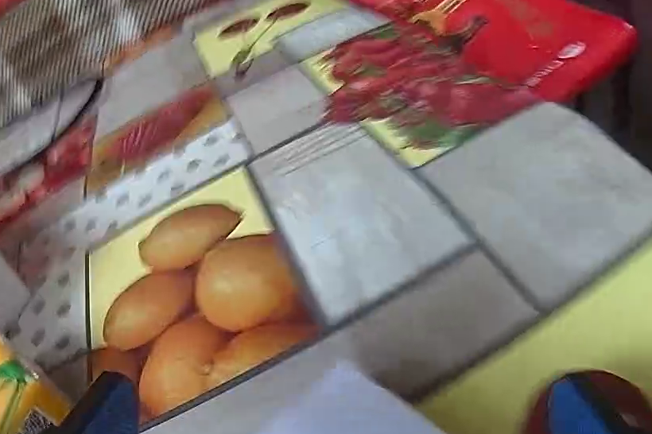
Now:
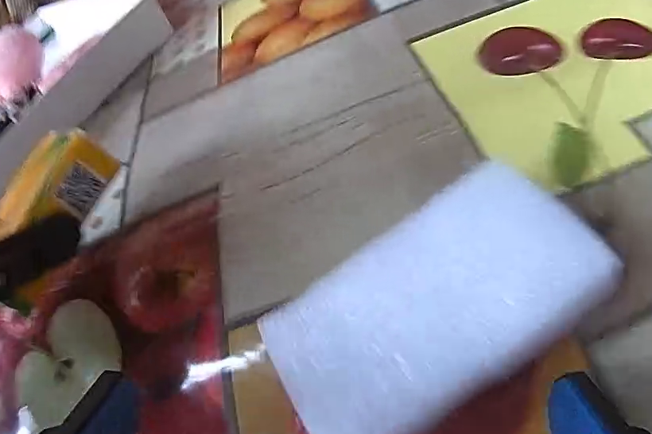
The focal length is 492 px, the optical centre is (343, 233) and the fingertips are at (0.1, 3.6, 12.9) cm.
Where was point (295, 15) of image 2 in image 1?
[191, 306]
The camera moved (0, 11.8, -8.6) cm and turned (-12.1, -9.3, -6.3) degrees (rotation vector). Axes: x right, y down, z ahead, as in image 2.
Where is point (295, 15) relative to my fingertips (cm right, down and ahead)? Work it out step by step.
Same point in image 1: (191, 306)
Lens distortion: too large to triangulate
Estimated depth ≈ 28.2 cm
Right of the camera ≈ -3.0 cm
Down from the camera ≈ -13.5 cm
Offset = (right, down, depth) − fingertips = (-3.0, -13.5, 28.2) − (0.1, 3.6, 12.9) = (-3.1, -17.1, 15.3) cm
Would closing now pinch that exact spot? no
